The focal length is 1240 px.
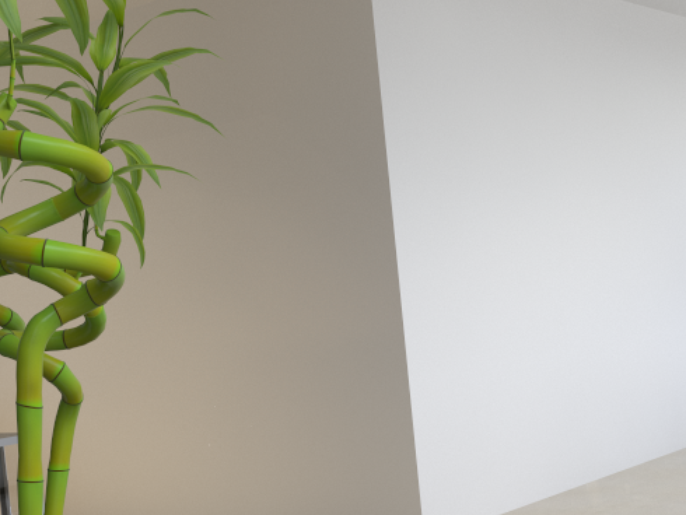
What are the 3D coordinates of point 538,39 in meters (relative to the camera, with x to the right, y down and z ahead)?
(1.10, -1.23, 7.04)

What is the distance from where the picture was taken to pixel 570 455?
691 centimetres

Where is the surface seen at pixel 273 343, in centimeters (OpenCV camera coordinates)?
(-36, 45, 643)

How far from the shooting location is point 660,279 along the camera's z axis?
7933 millimetres

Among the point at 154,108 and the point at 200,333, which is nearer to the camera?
the point at 154,108

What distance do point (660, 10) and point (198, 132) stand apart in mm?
3406

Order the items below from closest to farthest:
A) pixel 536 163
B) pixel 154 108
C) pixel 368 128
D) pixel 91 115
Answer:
pixel 91 115 < pixel 154 108 < pixel 368 128 < pixel 536 163

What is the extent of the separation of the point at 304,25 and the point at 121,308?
6.75ft

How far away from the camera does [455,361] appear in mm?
6159

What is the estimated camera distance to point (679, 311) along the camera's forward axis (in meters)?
8.11

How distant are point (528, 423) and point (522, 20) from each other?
2232 mm

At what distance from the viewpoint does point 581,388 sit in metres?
7.06

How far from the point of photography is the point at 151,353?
7.05 metres

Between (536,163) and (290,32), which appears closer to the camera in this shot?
(290,32)

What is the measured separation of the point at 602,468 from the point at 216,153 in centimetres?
287

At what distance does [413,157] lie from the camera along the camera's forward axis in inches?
238

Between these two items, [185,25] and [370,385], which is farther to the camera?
[185,25]

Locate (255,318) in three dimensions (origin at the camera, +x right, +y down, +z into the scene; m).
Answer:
(-0.45, 0.32, 6.51)

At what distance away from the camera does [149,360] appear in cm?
707

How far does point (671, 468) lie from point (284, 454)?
2.41 metres

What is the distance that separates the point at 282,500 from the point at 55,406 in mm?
1916

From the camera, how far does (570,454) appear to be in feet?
22.7

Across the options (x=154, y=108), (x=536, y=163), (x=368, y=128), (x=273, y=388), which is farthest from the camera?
(x=536, y=163)
